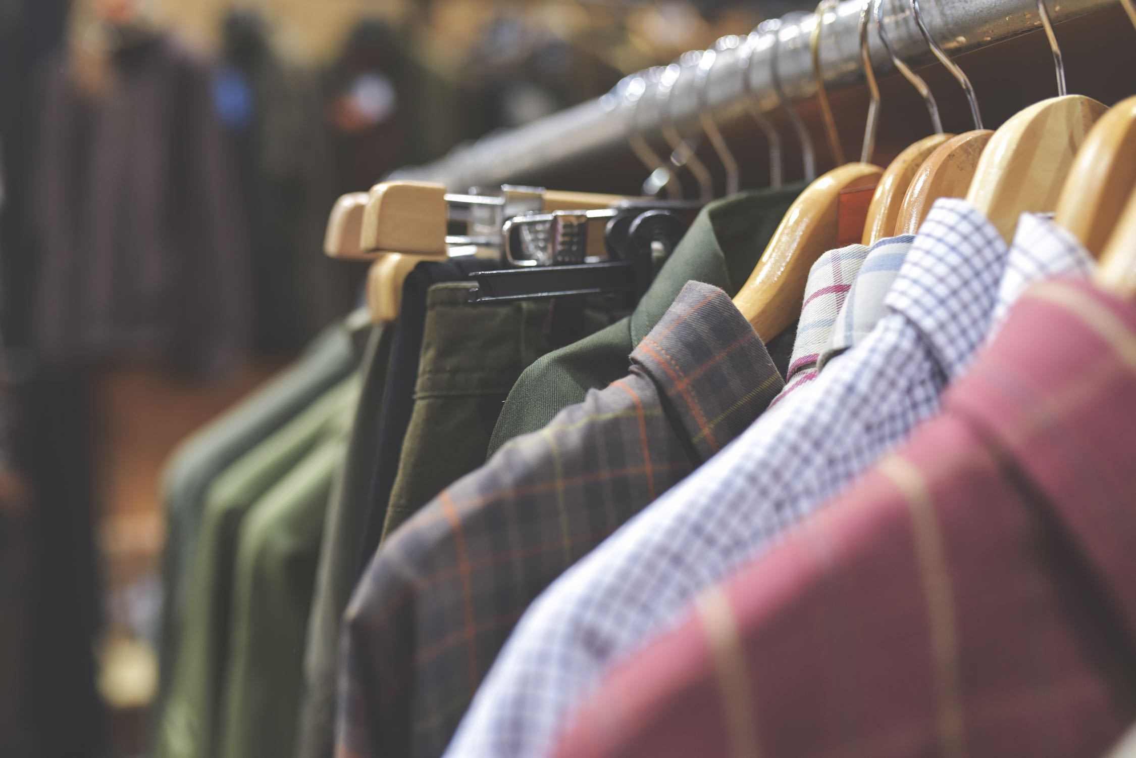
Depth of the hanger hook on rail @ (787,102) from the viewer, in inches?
It's 30.1 in away.
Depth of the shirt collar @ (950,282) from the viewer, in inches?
It's 21.1 in away.
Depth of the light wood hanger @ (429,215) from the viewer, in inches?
It's 29.3 in away.
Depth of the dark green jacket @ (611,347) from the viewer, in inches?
It's 27.0 in away.
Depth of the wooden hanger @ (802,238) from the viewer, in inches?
It's 26.9 in away.
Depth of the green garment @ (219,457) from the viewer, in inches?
It's 44.6 in away.
